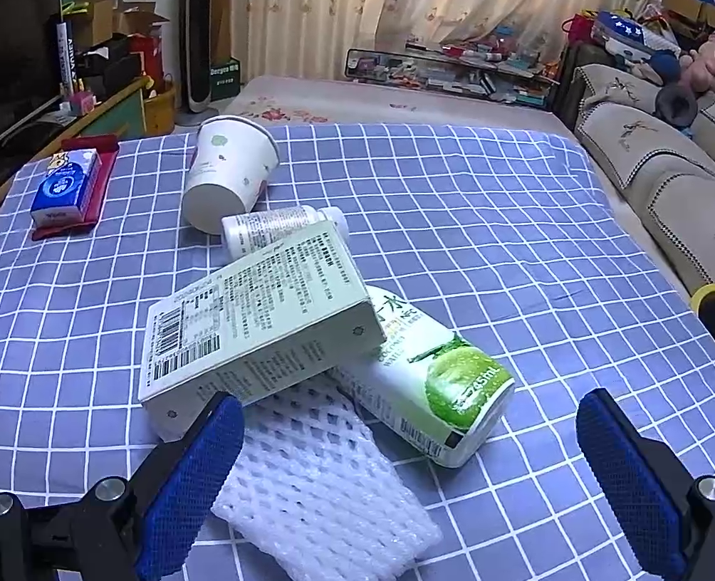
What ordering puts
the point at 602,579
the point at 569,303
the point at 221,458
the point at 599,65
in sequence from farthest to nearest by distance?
the point at 599,65
the point at 569,303
the point at 602,579
the point at 221,458

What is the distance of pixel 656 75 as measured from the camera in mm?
1693

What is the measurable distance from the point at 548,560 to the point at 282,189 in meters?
0.35

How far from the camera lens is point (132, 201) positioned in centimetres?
35.7

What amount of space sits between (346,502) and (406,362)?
0.07 meters

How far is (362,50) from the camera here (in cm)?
237.7

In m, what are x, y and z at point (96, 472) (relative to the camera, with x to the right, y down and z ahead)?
(-0.140, 0.095, 0.188)

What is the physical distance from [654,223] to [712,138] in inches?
32.66

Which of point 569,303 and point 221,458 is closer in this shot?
point 221,458

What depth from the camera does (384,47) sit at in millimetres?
2461

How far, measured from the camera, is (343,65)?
2.53 metres

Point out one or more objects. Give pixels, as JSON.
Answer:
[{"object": "foam net", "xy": [324, 524]}]

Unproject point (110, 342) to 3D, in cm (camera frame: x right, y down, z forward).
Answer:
(-15.9, 3.3, 24.8)

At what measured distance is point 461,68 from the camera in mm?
2278

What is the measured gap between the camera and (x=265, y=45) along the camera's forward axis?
2446mm

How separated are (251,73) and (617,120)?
2.19 metres

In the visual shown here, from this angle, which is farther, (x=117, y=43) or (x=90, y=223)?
(x=117, y=43)

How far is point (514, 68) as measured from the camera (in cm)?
222.6
